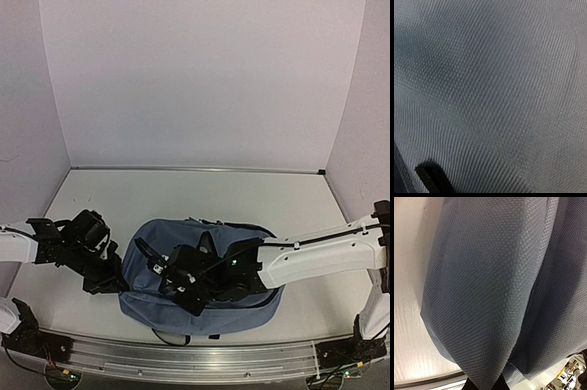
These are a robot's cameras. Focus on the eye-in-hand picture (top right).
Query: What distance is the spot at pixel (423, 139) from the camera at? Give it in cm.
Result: 8.9
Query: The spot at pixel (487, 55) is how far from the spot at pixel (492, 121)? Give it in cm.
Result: 2.7
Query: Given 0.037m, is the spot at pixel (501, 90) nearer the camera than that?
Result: nope
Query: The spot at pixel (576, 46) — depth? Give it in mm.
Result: 112
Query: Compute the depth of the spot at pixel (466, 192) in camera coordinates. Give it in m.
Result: 0.085
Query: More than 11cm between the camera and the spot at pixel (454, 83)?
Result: nope
